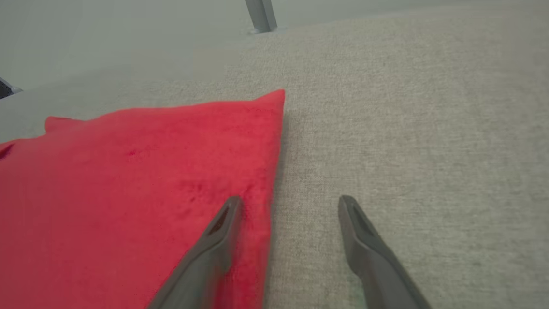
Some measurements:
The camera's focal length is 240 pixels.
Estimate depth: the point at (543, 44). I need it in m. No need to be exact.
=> Around 0.15 metres.
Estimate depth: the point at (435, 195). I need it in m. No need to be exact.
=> Around 0.10 metres.
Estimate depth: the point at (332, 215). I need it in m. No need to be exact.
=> Around 0.11 metres.
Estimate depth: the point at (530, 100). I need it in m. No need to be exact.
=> Around 0.12 metres.
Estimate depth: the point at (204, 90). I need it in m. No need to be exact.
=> Around 0.23 metres.
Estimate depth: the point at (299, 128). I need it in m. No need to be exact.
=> Around 0.16 metres.
